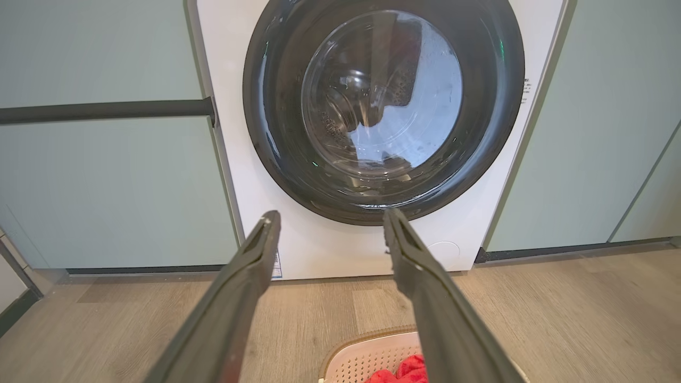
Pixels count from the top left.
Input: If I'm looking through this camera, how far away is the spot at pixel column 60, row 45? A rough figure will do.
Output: 15in
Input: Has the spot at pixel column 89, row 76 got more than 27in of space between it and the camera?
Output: nope
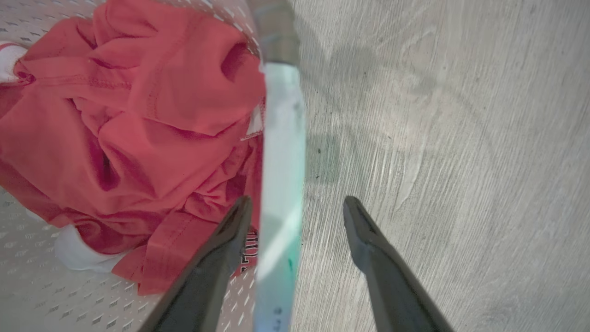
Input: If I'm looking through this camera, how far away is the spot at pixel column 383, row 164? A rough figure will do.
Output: 9in
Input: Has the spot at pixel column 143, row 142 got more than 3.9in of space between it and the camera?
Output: yep
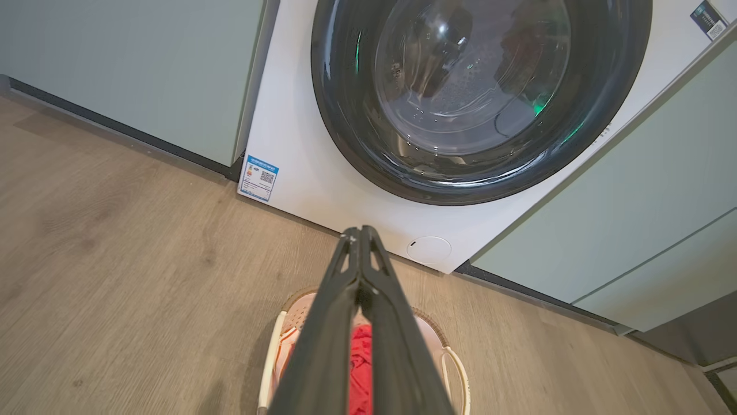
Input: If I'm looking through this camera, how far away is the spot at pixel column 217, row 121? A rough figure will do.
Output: 22in
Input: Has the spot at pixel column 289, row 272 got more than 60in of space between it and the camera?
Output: nope
